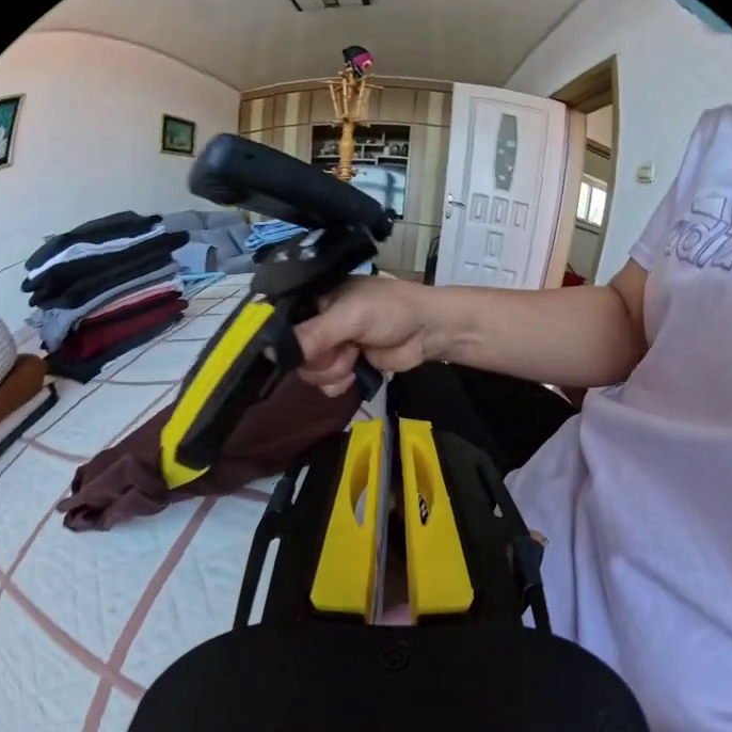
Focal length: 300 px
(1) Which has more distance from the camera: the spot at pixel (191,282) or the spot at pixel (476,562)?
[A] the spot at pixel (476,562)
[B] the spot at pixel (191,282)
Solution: B
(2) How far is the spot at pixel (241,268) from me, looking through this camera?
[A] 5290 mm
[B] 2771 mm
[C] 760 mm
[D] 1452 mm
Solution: B
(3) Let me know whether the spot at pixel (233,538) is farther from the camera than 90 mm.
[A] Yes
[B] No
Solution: A
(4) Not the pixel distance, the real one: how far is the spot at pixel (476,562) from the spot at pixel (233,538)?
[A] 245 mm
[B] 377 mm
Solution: A
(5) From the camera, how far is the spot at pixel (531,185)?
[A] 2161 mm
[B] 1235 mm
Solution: A
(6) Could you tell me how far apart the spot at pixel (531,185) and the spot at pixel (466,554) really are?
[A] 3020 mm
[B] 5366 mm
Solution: A
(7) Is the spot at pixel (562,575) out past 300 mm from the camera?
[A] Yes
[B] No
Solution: B
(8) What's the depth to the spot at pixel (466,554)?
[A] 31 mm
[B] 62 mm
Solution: B
